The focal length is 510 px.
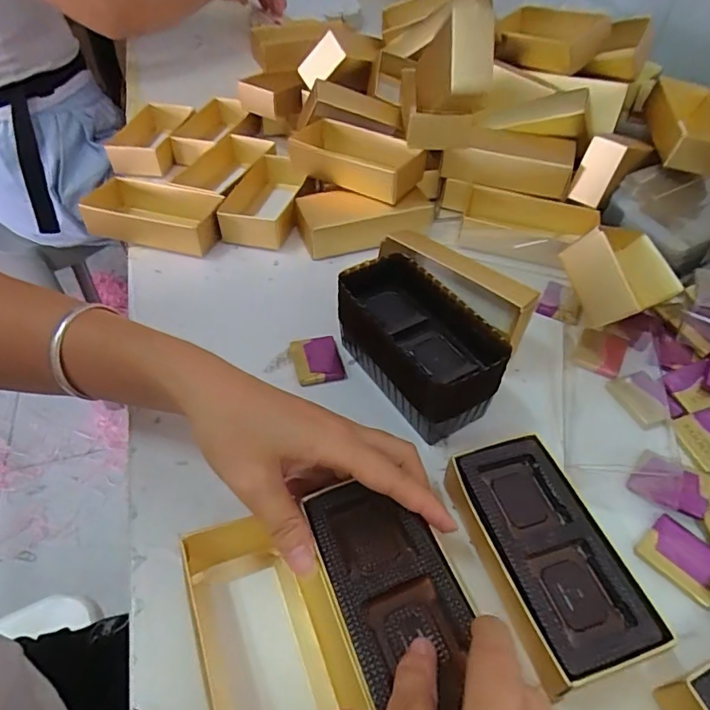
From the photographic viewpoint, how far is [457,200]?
0.495 meters

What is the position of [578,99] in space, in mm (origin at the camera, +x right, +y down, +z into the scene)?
(197, -225, 450)

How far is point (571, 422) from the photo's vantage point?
340 millimetres

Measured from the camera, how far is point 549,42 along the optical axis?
1.635ft

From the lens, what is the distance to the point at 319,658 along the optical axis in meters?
0.242

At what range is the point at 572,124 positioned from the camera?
1.487 ft

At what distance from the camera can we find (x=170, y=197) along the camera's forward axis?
482 millimetres

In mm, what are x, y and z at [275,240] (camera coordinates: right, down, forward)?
(-70, -101, 450)

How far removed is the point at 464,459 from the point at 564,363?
0.141 m

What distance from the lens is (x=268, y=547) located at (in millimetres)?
271

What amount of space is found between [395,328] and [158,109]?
0.479 m

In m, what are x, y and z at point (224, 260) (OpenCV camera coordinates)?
(-0.115, -0.083, 0.447)

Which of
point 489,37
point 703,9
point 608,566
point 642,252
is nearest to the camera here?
point 608,566

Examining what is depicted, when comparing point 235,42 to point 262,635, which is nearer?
point 262,635

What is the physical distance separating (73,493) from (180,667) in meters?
1.004

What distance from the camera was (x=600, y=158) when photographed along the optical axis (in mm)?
429

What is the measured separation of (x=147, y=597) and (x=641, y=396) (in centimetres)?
32.6

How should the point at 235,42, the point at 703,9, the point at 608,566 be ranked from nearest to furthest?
the point at 608,566 → the point at 703,9 → the point at 235,42

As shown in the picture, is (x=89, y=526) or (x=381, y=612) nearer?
(x=381, y=612)

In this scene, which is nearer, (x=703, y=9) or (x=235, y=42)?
(x=703, y=9)

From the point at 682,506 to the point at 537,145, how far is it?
0.343 m

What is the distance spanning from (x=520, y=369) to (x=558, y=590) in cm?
16.0

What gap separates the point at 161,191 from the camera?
18.91 inches
